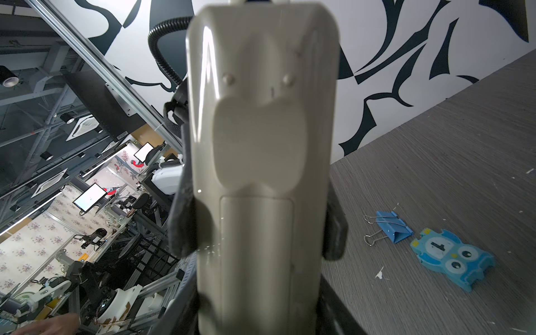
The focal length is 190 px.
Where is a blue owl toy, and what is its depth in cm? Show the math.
Location: (447, 256)
Opposite edges: (442, 272), (461, 240)
Span in the image = sqrt((461 - 442)^2 + (272 - 240)^2) = 37 px
Real span ≈ 4.8 cm
Depth = focal length * real span / span in the image = 190 * 4.8 / 37 = 24.6 cm
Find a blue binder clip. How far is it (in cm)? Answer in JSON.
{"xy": [395, 228], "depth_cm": 31.6}
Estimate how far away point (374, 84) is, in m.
0.514
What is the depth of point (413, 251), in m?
0.289
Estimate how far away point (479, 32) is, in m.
0.436
